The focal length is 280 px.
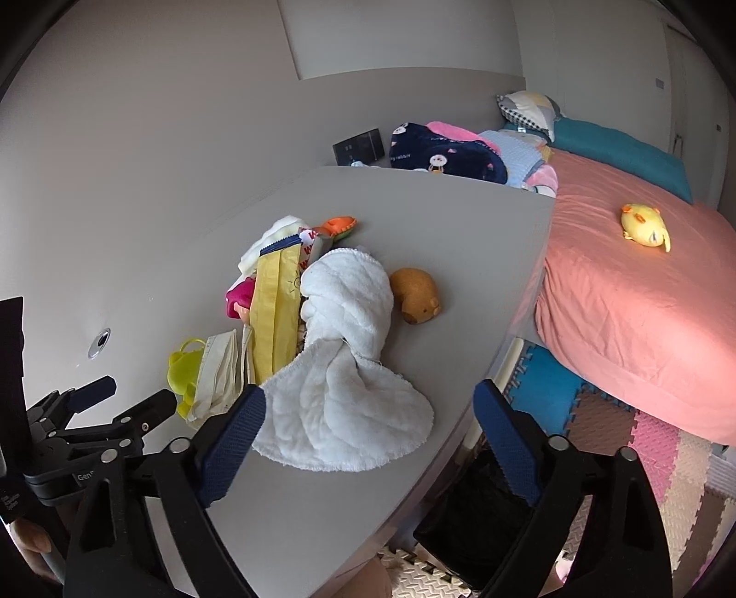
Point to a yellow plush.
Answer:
(644, 227)

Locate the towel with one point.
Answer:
[349,367]

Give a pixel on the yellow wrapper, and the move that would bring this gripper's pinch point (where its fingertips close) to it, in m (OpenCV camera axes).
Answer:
[274,304], offset (-0.072, -0.040, 0.076)

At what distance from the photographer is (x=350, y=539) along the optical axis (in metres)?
0.119

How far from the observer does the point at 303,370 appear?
15.6 cm

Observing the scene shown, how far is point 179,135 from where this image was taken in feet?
1.057

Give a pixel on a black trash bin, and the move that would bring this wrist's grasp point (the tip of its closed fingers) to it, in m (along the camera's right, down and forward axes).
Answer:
[474,519], offset (0.297, 0.552, 0.456)

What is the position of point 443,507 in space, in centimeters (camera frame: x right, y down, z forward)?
(17.0, 44.9, 50.7)

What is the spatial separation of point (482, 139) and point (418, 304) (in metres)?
0.621

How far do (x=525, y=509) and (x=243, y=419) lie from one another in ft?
2.824

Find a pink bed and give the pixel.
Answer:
(644, 313)

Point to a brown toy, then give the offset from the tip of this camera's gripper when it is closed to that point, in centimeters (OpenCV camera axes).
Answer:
(416, 295), offset (3.4, -4.7, 7.5)

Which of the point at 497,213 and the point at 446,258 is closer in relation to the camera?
the point at 446,258

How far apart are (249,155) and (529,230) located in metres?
0.488

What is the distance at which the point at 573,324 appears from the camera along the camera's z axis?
2.227 feet

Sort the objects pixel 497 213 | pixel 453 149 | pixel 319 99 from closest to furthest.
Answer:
pixel 497 213, pixel 319 99, pixel 453 149

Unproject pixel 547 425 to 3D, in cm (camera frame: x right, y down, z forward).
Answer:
(60.3, 39.1, 75.2)

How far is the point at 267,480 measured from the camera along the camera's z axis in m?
0.150

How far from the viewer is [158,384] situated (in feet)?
0.724

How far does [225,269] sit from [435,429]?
1.048 ft

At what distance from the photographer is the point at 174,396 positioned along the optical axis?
0.485ft

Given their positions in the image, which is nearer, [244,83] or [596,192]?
[244,83]

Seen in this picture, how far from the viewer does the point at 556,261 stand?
25.32 inches
